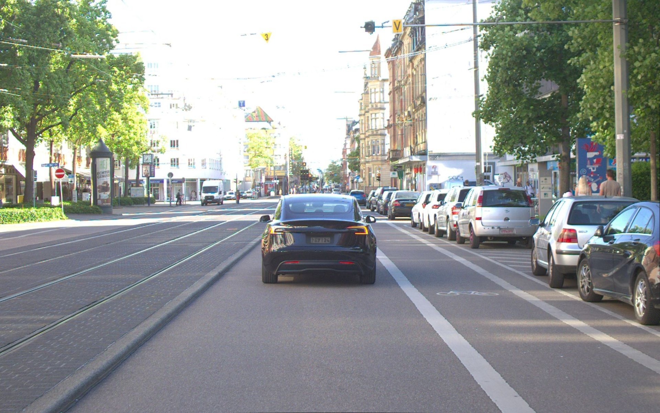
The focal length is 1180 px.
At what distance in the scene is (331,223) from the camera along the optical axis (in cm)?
1776

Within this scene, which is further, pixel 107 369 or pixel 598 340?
pixel 598 340

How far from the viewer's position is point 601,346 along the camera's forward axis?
39.7 feet

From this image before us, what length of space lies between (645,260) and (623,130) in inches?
848

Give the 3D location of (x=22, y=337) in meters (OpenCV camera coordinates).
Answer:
(-3.18, 1.40, 12.28)

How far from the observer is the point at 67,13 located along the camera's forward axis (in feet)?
229

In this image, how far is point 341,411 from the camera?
8.51 m

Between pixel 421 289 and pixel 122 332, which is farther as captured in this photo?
pixel 421 289

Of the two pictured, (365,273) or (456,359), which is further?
(365,273)

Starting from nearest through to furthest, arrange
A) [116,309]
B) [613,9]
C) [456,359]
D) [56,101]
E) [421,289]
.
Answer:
[456,359] < [116,309] < [421,289] < [613,9] < [56,101]

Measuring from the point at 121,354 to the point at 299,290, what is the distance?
7.85 metres

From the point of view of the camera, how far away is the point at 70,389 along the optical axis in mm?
8870

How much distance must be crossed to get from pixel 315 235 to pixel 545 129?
3316 centimetres

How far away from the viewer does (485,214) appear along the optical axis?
3014 cm

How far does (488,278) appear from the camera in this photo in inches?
827

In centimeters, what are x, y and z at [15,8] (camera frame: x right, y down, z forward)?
(-1850, -1140, 6984)

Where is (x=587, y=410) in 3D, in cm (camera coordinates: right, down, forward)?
(188, 149, 852)

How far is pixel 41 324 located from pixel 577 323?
6348 mm

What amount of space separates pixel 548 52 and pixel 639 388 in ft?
119

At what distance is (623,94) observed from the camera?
33.6 metres

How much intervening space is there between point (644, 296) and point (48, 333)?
6875mm

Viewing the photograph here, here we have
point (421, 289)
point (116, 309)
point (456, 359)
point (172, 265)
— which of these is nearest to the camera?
point (456, 359)

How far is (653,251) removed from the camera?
13252 millimetres
